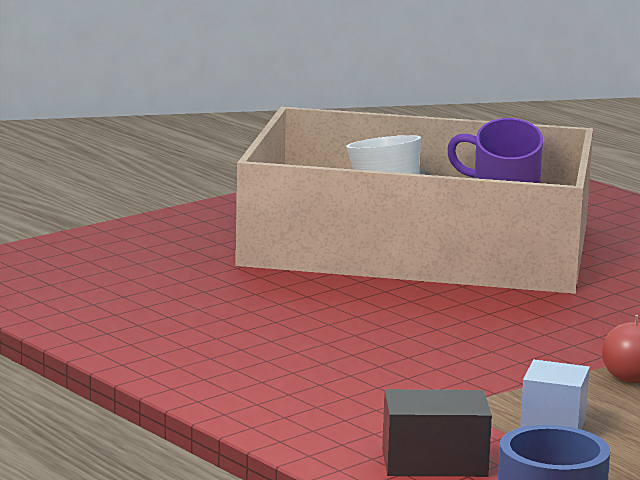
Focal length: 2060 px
- Distance of the surface at (486, 99) from the lens?
- 5.58 m
- How far from the camera would you say the block at (555, 394) is?
- 1.86 m
- Now find how far the surface at (562, 1) is from the mug at (502, 151).
- 3.21 m
- Please identify which of the surface at (627, 373) and the mug at (502, 151) is nearest the camera.
- the surface at (627, 373)
